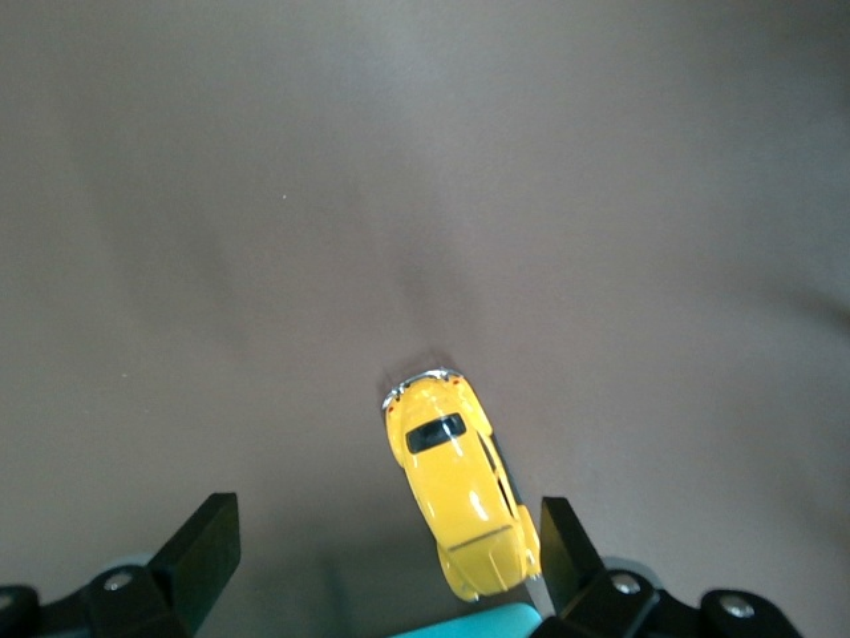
**Does the end effector need a leftward or rightward shift to align with the yellow beetle car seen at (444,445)? Answer in JSON.**
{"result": "right"}

**Determine if the end effector, advanced 10 centimetres along its pointing direction, would still be short of the yellow beetle car. Answer in JSON.**
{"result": false}

